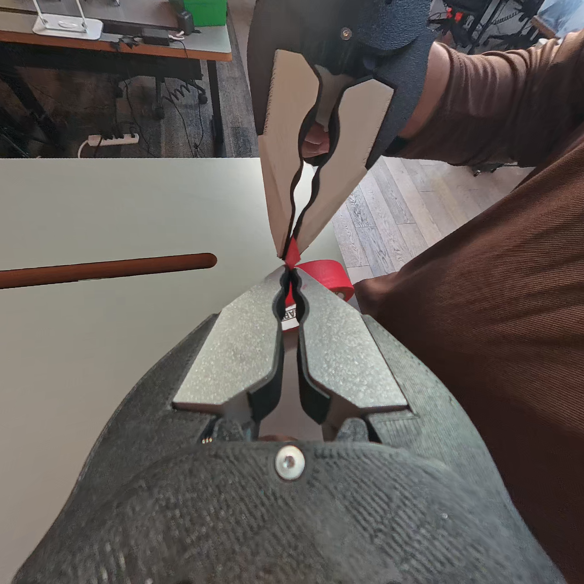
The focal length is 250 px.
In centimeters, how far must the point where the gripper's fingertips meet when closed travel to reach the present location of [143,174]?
28.3

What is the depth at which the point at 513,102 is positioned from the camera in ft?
0.810

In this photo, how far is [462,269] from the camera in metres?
0.225

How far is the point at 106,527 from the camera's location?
0.042 metres

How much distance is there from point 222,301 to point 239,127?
2.151m

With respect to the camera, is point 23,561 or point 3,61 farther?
point 3,61

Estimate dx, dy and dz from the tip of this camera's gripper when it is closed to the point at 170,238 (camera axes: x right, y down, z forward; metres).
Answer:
(-0.140, -0.047, 0.129)

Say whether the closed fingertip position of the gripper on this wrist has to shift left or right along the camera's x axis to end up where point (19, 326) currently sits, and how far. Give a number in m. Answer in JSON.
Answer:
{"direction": "left", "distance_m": 0.244}

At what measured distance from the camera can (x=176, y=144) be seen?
175.5 cm

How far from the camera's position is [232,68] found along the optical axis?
227.0cm

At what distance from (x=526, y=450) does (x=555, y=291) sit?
0.348ft

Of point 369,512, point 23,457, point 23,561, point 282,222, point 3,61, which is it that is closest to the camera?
point 369,512

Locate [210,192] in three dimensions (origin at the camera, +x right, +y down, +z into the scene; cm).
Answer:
(-10.6, -12.8, 31.8)

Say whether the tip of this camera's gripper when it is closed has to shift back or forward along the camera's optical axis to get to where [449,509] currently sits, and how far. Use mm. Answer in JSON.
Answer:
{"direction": "back", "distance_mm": 108}

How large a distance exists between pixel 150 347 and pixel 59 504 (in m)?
0.119

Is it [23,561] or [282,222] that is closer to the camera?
[282,222]

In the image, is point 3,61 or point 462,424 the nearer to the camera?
point 462,424

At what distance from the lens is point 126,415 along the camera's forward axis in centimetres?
6.2

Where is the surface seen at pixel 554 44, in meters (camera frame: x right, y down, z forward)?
(0.255, -0.240, 0.238)

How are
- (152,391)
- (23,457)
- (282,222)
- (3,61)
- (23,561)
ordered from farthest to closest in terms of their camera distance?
(3,61)
(23,457)
(23,561)
(282,222)
(152,391)

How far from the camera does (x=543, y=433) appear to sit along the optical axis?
15.2 cm

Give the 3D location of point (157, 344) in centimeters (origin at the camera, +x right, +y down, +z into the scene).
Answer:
(-12.7, 4.9, 23.1)

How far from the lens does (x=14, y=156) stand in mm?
1346

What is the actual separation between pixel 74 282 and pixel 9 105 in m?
2.282

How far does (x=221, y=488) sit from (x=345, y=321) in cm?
6.2

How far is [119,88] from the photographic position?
186.7 centimetres

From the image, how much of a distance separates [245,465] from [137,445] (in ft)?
0.088
